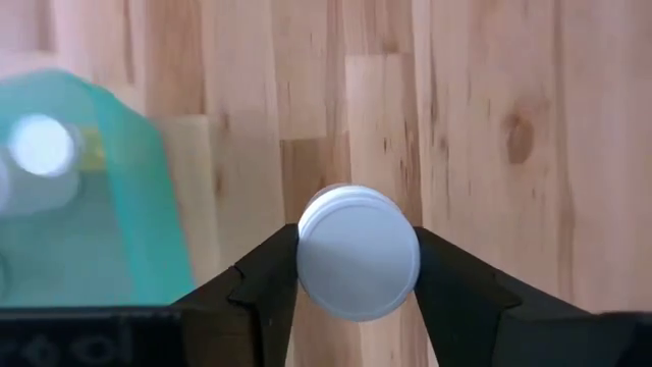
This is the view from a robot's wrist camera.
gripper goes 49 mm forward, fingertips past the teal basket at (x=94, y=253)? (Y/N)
N
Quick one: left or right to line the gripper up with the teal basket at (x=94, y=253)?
left
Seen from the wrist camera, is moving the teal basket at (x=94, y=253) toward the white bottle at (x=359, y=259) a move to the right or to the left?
right
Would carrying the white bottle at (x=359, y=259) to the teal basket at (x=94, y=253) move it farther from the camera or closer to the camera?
farther
